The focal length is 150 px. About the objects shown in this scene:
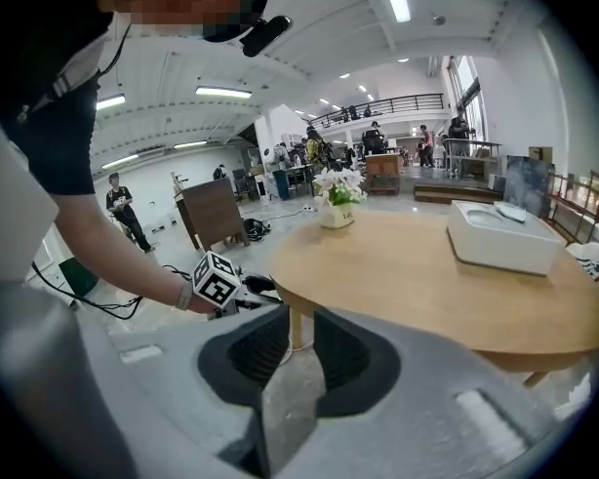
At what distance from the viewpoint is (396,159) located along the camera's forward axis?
2119 mm

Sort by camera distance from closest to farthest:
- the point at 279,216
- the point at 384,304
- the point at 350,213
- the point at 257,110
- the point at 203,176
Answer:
the point at 384,304, the point at 350,213, the point at 279,216, the point at 257,110, the point at 203,176

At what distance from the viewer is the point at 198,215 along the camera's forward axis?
1186 mm

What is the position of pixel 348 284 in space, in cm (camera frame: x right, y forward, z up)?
(9.0, 25.9, -8.3)

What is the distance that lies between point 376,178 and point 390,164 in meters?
0.451

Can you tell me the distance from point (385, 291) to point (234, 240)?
186.6 cm

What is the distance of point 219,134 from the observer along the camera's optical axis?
4.341m

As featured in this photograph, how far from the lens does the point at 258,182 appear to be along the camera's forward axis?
14.174 feet

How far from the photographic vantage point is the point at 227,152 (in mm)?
5245

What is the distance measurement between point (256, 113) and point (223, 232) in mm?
4238

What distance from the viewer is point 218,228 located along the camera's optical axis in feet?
4.396

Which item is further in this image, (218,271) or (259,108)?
(259,108)

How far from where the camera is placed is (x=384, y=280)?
24.5 cm

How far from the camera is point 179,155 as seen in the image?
4092 mm

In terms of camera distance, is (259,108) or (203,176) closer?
(259,108)

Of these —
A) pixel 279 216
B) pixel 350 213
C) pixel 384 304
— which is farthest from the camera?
pixel 279 216

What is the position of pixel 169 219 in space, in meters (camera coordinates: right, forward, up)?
(-4.741, 4.321, 0.674)

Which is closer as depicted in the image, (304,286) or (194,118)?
(304,286)

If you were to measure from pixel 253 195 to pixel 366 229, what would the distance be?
210.77 inches

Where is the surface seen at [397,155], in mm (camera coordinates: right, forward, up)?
(1716, 2081, 1451)

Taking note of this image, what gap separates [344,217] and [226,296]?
40.4cm

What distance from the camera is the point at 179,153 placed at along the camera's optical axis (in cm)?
403.4

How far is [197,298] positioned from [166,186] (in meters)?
6.357
